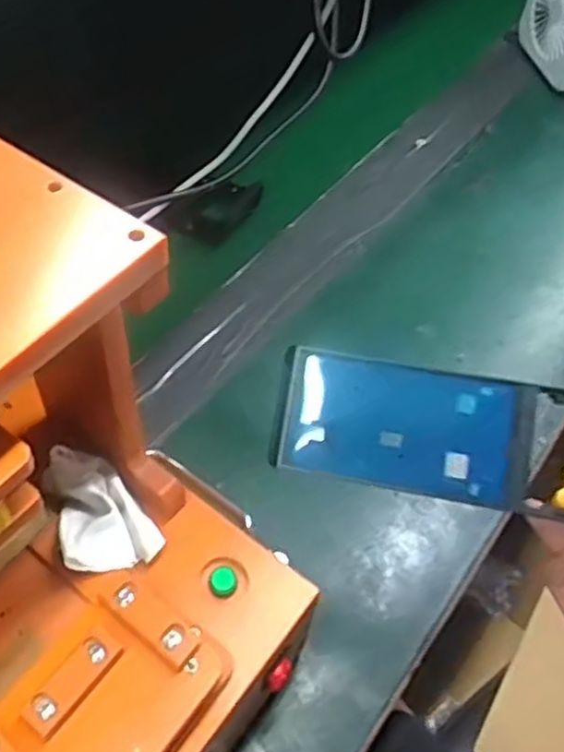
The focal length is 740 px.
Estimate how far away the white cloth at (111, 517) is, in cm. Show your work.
Endpoints: (83, 451), (83, 573)
Real span: about 7.4 cm
Span in the image = 573 - 451 = 122 px
Depth = focal length * real span / span in the image = 740 * 7.4 / 122 = 44.9 cm
